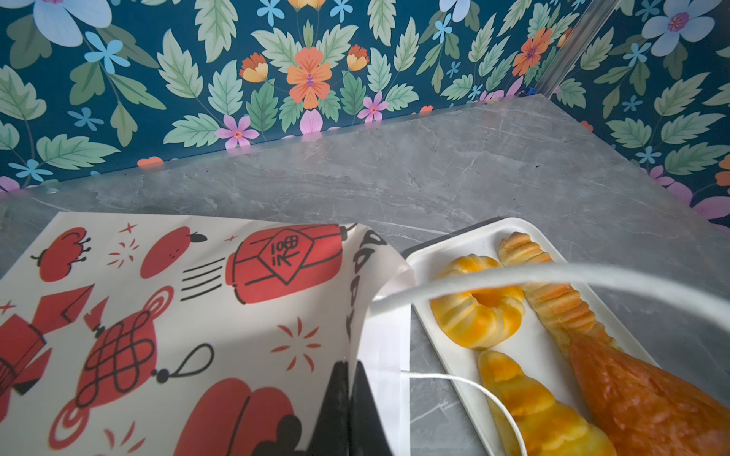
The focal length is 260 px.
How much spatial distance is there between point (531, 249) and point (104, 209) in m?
0.531

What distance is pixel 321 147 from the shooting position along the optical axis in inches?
16.53

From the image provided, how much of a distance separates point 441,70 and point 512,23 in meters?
0.148

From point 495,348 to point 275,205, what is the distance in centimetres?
30.9

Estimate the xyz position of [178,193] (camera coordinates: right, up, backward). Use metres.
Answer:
(-0.229, 0.048, -0.342)

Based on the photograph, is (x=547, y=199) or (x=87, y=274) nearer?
(x=87, y=274)

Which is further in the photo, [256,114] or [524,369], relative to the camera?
[256,114]

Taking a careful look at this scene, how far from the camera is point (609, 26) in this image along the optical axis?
51.6 centimetres

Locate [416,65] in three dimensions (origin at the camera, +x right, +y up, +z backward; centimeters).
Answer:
(11.7, 27.5, -45.1)

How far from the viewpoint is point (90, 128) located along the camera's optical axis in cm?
32.2

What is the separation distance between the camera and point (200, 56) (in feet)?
1.046

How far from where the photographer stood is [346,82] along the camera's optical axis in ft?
1.381

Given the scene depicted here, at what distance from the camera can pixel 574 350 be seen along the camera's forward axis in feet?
0.827

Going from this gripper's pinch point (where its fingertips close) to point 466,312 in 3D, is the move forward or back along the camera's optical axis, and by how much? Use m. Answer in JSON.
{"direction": "forward", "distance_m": 0.152}

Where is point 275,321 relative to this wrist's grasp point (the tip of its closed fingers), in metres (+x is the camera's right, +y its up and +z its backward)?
(-0.047, -0.003, -0.069)

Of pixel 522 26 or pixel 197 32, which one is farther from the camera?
pixel 522 26

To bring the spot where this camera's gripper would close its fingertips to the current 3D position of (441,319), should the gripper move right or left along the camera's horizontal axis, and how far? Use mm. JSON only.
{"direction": "right", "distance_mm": 97}

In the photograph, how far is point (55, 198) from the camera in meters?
0.318

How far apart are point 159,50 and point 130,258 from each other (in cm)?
23.2

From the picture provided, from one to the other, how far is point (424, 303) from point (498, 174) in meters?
0.275

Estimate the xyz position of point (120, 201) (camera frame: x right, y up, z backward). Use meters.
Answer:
(-0.292, 0.037, -0.325)

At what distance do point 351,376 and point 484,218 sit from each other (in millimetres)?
356

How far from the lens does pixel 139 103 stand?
32.6cm

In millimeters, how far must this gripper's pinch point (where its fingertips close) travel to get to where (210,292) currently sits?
139

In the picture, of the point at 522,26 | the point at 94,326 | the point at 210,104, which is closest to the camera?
the point at 94,326

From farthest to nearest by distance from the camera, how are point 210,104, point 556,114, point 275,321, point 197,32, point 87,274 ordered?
point 556,114 → point 210,104 → point 197,32 → point 87,274 → point 275,321

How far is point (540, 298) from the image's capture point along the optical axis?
29.1 cm
